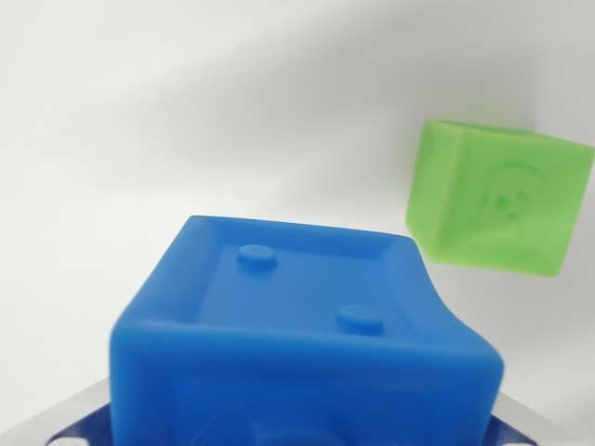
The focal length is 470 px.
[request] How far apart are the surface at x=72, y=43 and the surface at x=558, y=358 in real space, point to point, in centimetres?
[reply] Somewhere around 29.9 centimetres.
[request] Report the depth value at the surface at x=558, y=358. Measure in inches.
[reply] Around 10.5 inches.
